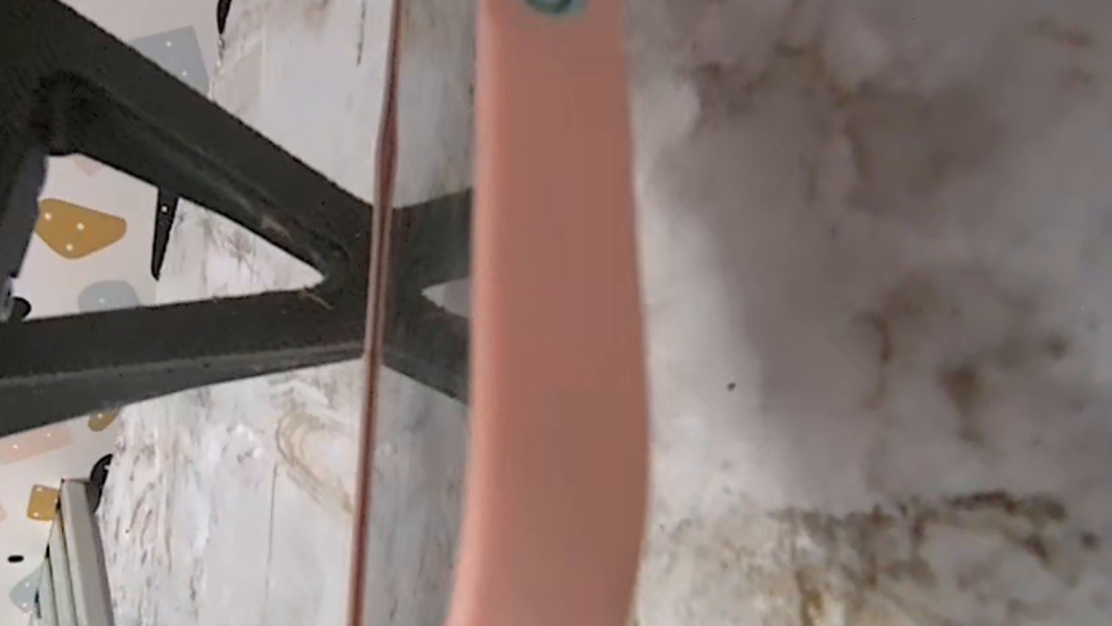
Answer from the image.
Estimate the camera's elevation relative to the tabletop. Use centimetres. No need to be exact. Roughly 11 cm
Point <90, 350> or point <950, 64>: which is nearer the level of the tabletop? Point <950, 64>
